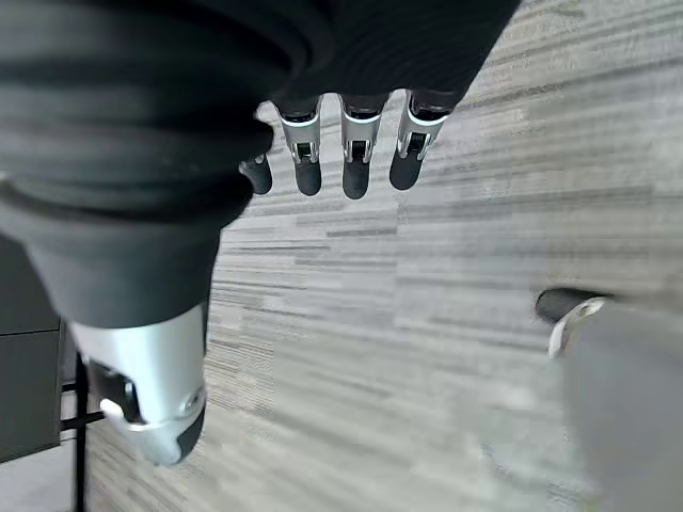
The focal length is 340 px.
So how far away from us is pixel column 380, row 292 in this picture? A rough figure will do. 30 in
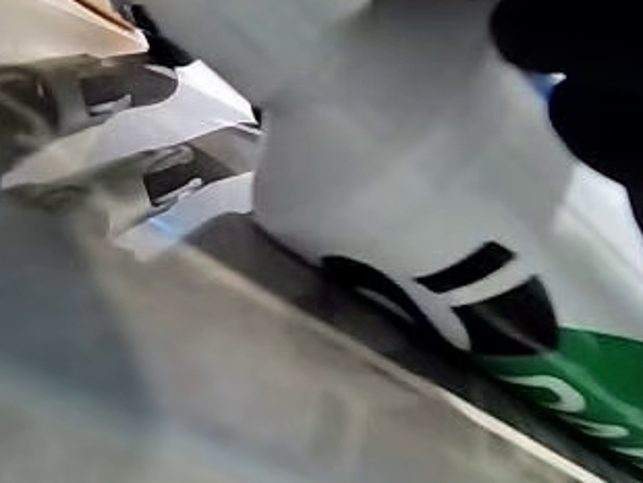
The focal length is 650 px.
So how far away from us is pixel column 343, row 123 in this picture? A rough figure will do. 4 in
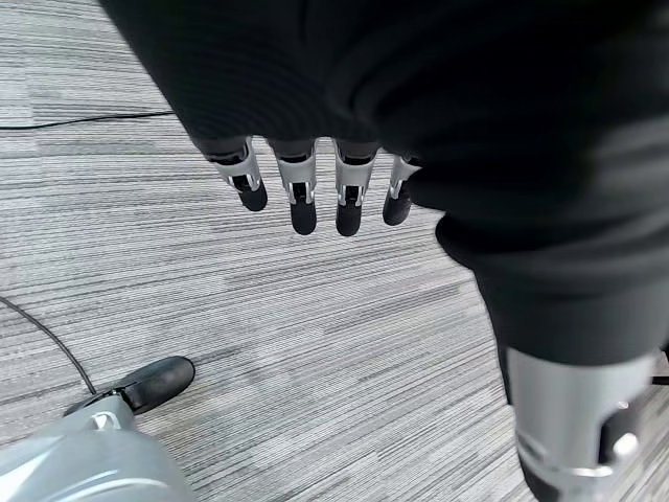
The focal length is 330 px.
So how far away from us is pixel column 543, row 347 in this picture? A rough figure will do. 3 in
